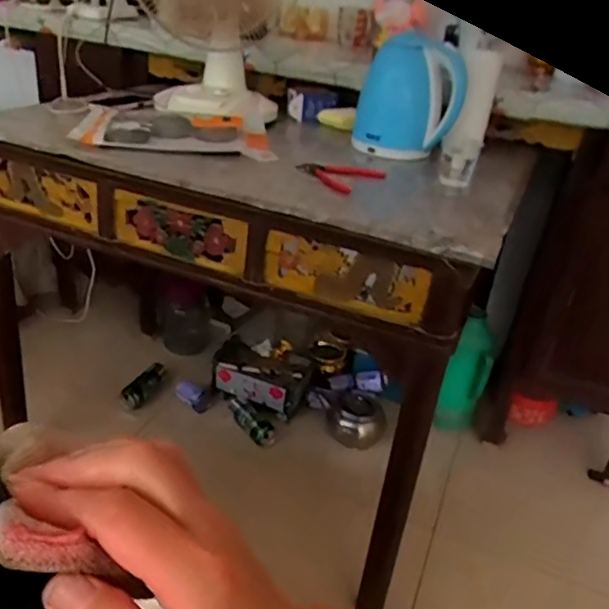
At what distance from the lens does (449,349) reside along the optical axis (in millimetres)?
920

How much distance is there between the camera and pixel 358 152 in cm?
121.4

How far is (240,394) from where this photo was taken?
178.8 centimetres

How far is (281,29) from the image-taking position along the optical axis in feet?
5.588

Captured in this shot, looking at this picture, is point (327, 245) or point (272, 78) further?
point (272, 78)

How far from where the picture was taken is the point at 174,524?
0.224m

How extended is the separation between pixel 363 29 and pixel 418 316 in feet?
3.284

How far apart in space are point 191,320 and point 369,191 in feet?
4.009

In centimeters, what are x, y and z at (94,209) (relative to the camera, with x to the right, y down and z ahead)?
(-36.9, -16.6, 105.7)

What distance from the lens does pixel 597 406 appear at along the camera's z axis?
1760 millimetres

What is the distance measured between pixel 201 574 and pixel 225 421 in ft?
4.934

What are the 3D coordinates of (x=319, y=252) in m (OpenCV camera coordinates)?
(0.023, -0.080, 0.932)

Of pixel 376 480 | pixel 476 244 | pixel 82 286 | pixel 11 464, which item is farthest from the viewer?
pixel 82 286

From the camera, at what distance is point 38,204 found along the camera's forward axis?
1.107m

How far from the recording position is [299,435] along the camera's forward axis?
1710mm

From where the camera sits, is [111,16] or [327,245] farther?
[111,16]

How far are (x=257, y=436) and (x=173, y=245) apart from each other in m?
0.796

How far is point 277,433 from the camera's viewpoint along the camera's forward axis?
169.4 cm

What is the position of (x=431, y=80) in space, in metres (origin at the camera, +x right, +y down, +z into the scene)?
(0.232, -0.408, 1.095)

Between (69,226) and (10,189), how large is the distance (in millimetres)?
152

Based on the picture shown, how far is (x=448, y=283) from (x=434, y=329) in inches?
3.13

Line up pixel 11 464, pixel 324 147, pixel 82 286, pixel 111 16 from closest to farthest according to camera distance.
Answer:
pixel 11 464 < pixel 324 147 < pixel 111 16 < pixel 82 286

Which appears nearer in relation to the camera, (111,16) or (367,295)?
(367,295)
